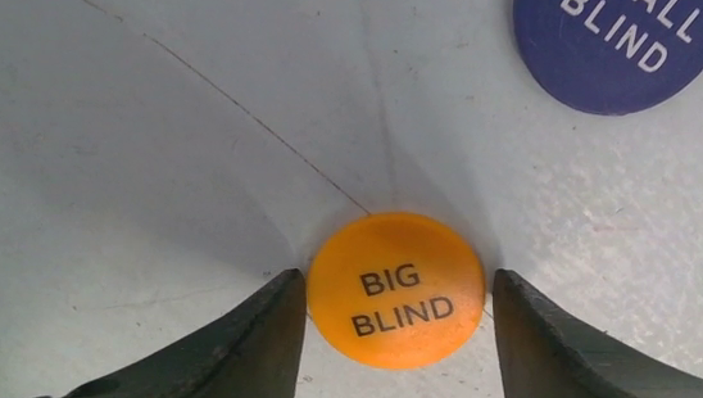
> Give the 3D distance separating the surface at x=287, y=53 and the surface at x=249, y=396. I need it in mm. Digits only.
76
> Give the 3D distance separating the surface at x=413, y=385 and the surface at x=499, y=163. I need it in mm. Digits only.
74
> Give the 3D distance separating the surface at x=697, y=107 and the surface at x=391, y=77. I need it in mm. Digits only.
73
